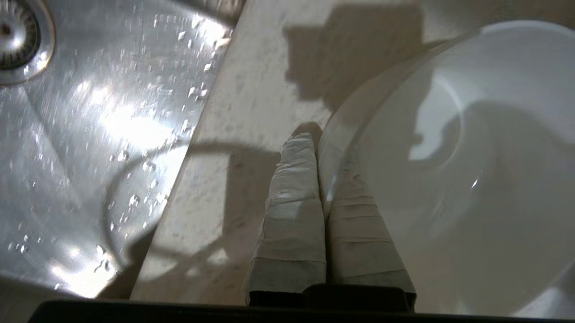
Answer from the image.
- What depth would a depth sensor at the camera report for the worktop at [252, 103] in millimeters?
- 154 mm
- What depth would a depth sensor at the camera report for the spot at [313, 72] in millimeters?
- 154 mm
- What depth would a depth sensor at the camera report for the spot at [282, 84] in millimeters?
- 153 mm
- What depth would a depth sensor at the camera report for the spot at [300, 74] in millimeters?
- 154 mm
